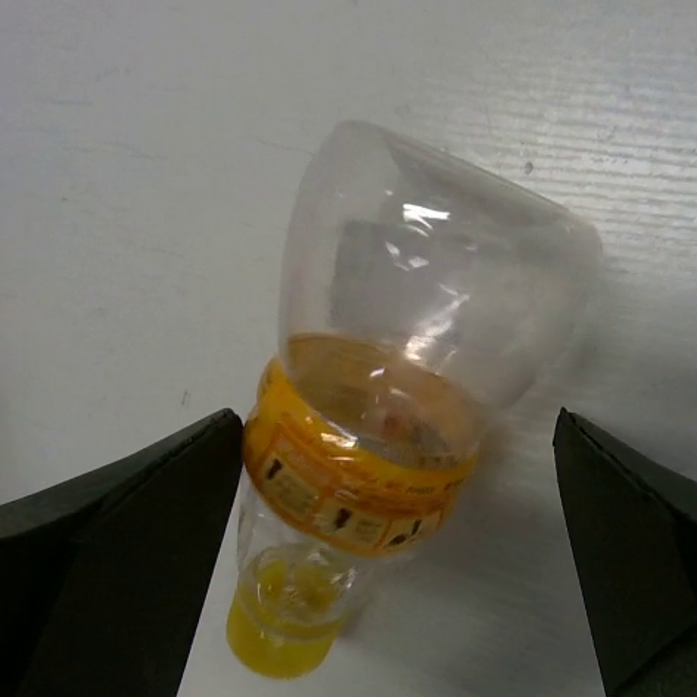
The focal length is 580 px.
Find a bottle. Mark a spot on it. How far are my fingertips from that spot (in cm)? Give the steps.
Where the fingertips would meet: at (398, 426), depth ~ 14.9 cm
Bottle: at (438, 280), depth ~ 16.5 cm
Forward = object depth - fingertip depth = 16.5 - 14.9 = 1.6 cm
Right of the fingertips ~ 1.1 cm
Down from the fingertips ~ -4.0 cm
Straight-line distance = sqrt(forward**2 + right**2 + down**2) = sqrt(1.6**2 + 1.1**2 + (-4.0)**2) = 4.4 cm
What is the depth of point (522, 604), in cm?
16.7
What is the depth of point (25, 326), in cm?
22.7
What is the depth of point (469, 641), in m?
0.174
